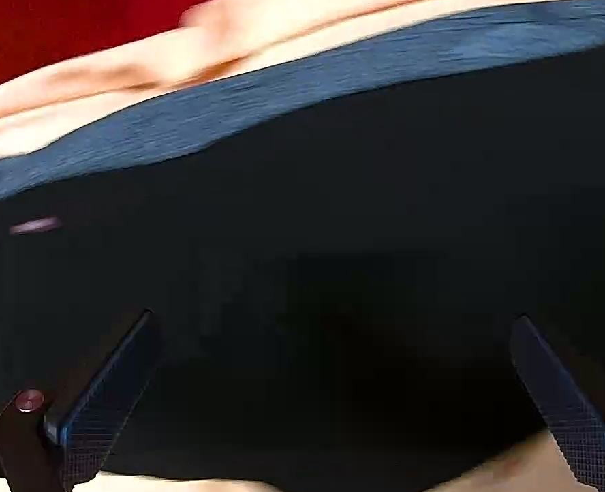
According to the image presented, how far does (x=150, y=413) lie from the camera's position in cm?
18.3

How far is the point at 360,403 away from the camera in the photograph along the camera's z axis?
16.7 cm

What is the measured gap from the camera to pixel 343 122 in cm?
18.8

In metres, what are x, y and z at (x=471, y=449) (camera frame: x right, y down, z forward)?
(0.070, 0.090, 0.155)

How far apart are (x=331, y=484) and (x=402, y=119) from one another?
167mm

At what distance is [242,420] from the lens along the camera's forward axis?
0.175 metres

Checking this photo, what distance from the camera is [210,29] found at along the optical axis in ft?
0.708

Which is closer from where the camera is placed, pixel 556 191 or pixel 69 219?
pixel 556 191

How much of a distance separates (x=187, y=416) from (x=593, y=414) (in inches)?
6.52

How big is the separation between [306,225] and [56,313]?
147mm

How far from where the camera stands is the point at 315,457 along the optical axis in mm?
166

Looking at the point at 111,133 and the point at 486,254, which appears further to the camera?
the point at 111,133

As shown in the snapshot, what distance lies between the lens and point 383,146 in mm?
181

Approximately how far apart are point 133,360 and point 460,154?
0.495 ft

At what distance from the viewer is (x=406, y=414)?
162 millimetres

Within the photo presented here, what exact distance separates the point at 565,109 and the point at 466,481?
177 mm

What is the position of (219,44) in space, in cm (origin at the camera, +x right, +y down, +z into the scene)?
(-4.9, -11.3, 21.6)

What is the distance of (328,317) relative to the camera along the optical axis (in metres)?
0.175

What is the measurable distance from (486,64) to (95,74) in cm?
23.0

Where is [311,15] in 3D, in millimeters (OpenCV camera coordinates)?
(4, -127, 208)
